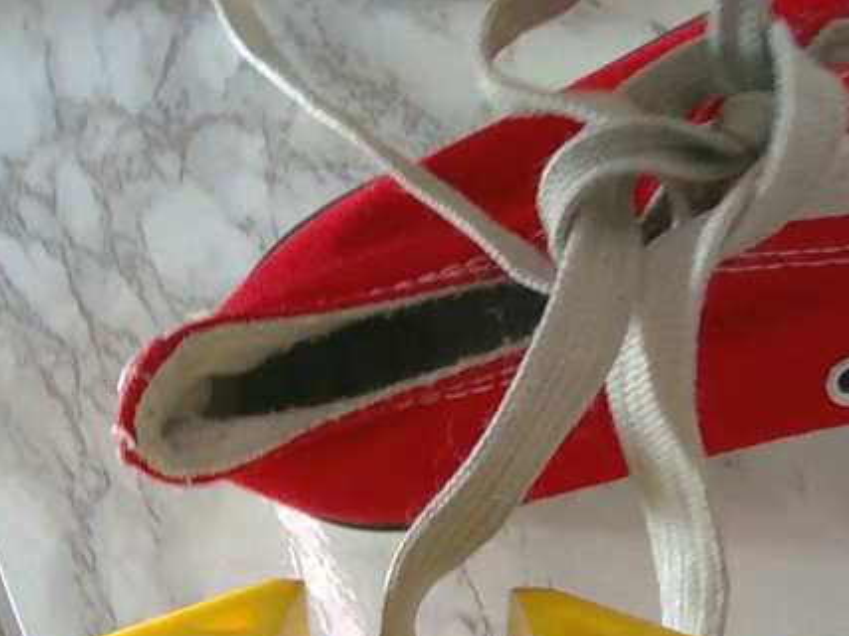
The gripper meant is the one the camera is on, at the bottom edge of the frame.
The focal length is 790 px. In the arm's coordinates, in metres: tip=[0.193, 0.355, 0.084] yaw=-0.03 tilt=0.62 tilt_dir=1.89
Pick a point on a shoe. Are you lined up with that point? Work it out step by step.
Shoe: pixel (340, 384)
Going straight down, the gripper lands at: (494, 548)
Offset right in the image: about -0.013 m
Offset up in the image: about 0.030 m
Image right, in the arm's axes = (cos(yaw), sin(yaw)) = (cos(-0.03), sin(-0.03)) = (1.000, -0.030)
Image up, in the arm's axes = (-sin(yaw), cos(yaw)) = (0.030, 1.000)
Move = offset right * image right + offset up * image up = -0.013 * (1.000, -0.030) + 0.030 * (0.030, 1.000) = (-0.012, 0.030) m
Target = tip + move = (0.193, 0.355) + (-0.012, 0.030) = (0.181, 0.385) m
Distance to move = sqrt((-0.012)^2 + 0.030^2) = 0.032 m
Lined up (within 0.02 m)? 0.032 >= 0.02, so no
